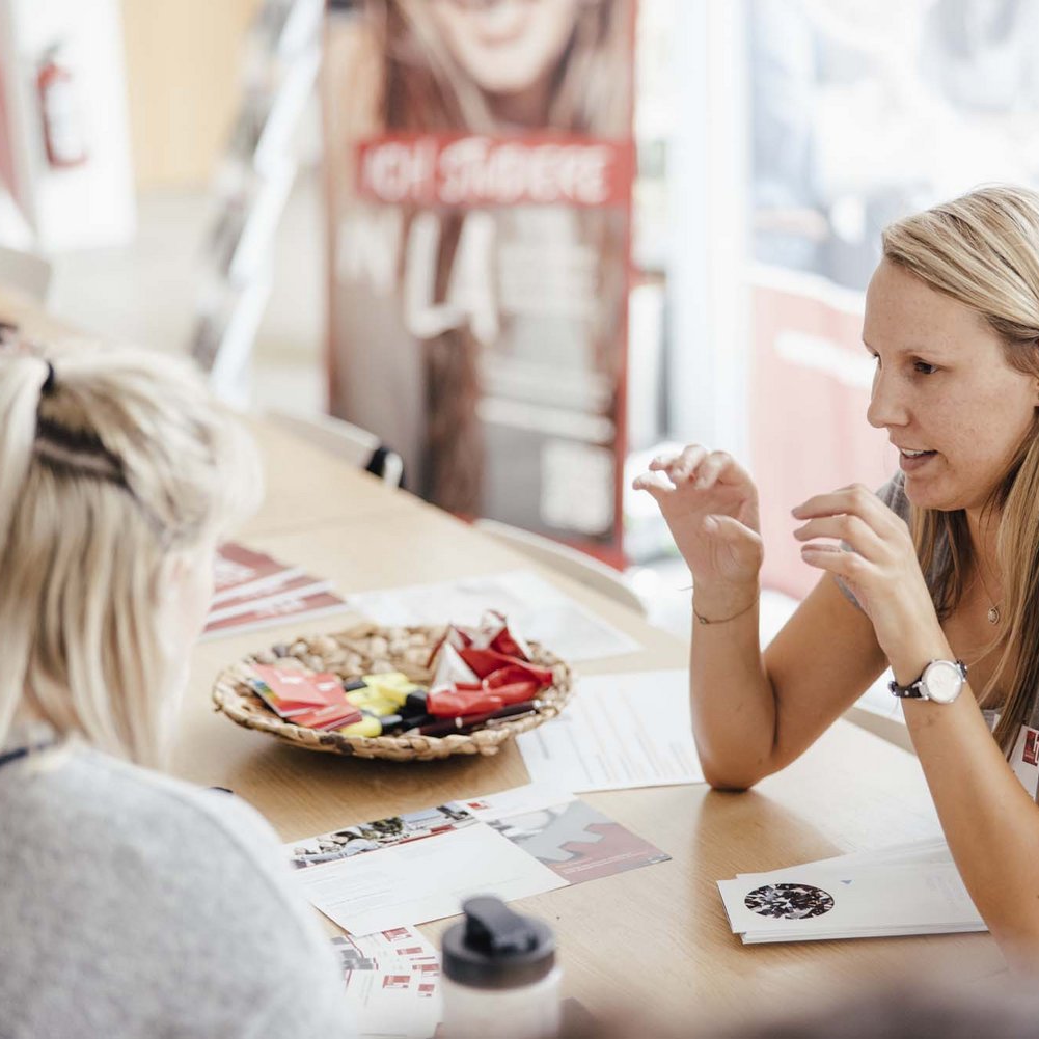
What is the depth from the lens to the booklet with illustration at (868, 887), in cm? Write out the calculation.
Edges: (721, 898), (965, 887)
True span across the line of sight ≈ 22.8 cm
Span in pixels = sqrt((965 - 721)^2 + (898 - 887)^2) = 244 px
Focal length ≈ 1530 px
Distance = focal length * true span / span in pixels = 1530 * 22.8 / 244 = 143.0 cm
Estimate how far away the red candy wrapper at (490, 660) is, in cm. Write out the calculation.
Edges: (433, 672), (553, 672)
True span across the line of sight ≈ 14.0 cm
Span in pixels = 553 - 433 = 120 px
Distance = focal length * true span / span in pixels = 1530 * 14.0 / 120 = 178.5 cm
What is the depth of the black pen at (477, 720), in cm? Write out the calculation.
Edges: (419, 732), (537, 709)
True span across the line of sight ≈ 13.3 cm
Span in pixels = sqrt((537 - 419)^2 + (732 - 709)^2) = 120 px
Distance = focal length * true span / span in pixels = 1530 * 13.3 / 120 = 169.6 cm
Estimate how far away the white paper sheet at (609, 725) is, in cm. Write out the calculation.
Edges: (516, 741), (692, 727)
True span across the line of sight ≈ 20.5 cm
Span in pixels = sqrt((692 - 516)^2 + (741 - 727)^2) = 177 px
Distance = focal length * true span / span in pixels = 1530 * 20.5 / 177 = 177.2 cm
